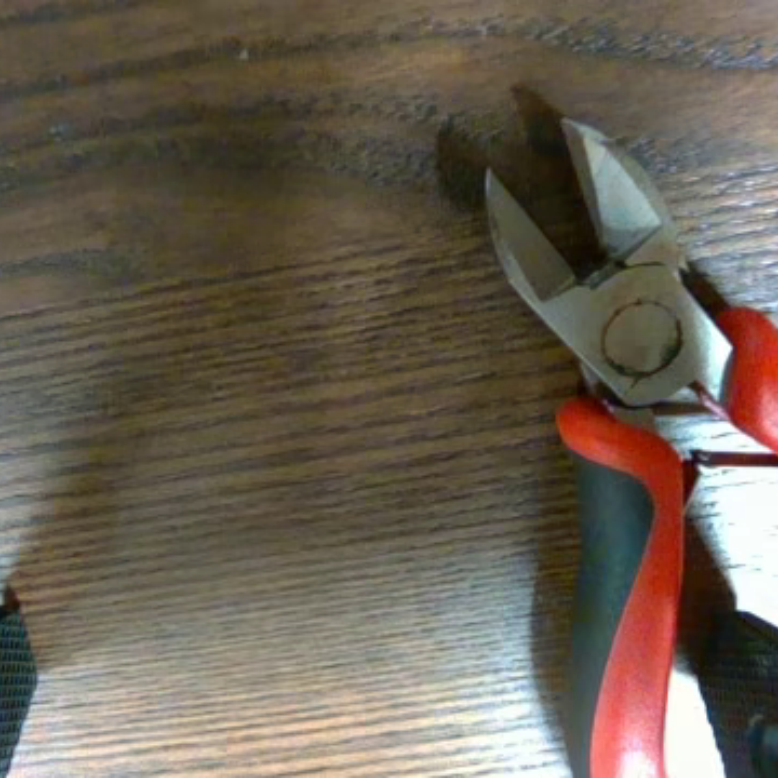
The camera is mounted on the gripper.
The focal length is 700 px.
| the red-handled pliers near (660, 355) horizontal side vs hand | right |
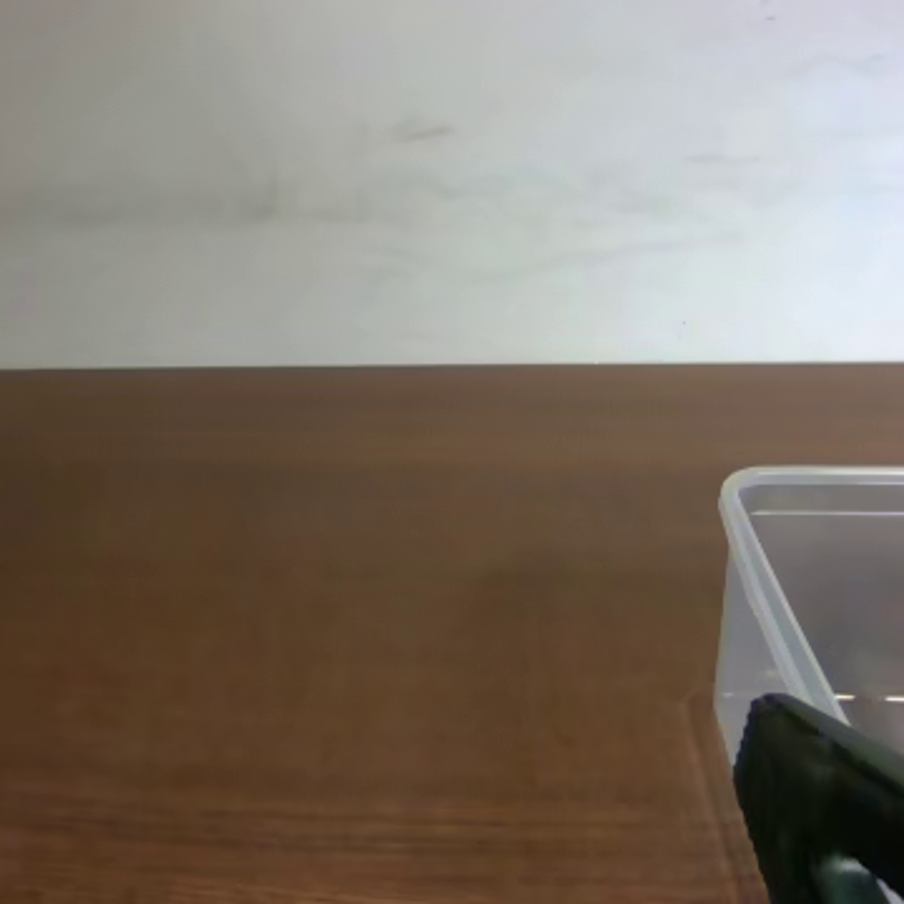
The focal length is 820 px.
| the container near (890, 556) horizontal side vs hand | right |
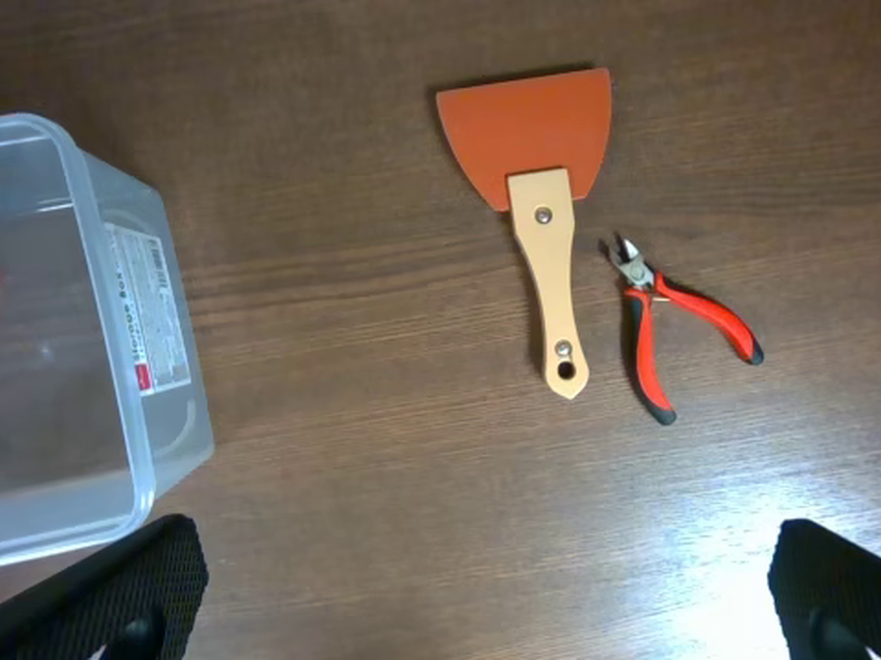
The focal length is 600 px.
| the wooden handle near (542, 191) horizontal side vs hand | right |
